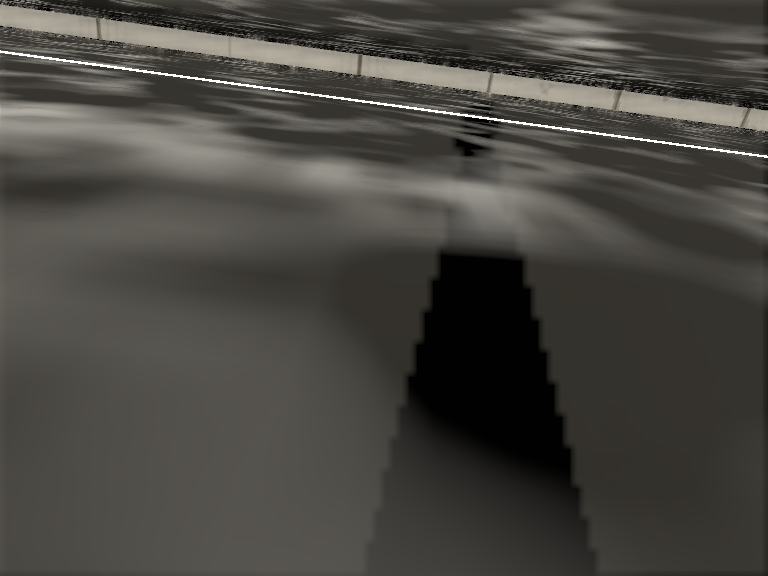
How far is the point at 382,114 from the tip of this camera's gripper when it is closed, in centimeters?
10.8

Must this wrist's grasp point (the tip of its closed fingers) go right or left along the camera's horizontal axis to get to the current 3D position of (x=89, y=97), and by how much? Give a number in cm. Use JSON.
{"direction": "left", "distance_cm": 12.0}

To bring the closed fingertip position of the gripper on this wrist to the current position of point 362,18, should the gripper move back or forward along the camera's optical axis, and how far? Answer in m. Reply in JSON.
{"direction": "forward", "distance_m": 0.092}

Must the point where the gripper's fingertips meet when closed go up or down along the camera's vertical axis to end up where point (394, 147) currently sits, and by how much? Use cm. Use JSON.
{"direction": "up", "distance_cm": 3.7}

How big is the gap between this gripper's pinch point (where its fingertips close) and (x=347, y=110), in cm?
10.9

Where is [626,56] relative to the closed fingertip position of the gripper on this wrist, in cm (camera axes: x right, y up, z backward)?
(14.7, 14.0, -10.2)

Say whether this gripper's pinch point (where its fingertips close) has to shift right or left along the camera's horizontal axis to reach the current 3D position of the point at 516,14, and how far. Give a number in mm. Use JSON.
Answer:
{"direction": "right", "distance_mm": 44}

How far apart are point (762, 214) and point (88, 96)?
0.745 feet

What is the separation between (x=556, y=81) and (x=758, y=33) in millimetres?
1168

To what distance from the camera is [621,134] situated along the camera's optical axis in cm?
37.6

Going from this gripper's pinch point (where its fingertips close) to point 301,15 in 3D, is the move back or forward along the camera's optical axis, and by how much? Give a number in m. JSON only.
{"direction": "forward", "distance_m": 0.130}

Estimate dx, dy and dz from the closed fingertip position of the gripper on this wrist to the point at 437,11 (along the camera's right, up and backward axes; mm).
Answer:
(14, 117, -11)

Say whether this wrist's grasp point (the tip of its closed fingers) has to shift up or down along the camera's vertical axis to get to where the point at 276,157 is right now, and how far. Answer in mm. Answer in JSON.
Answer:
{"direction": "up", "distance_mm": 23}

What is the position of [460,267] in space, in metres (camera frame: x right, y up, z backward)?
(0.010, 0.003, -0.066)

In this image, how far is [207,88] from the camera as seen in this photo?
28.1 centimetres

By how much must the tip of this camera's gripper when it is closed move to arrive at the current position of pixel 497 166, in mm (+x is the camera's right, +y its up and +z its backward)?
(26, 29, 57)

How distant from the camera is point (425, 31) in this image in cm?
32.9

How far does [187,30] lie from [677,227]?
1372 millimetres

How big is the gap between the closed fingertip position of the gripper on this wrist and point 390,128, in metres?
0.061

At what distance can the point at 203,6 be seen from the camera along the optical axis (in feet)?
1.243
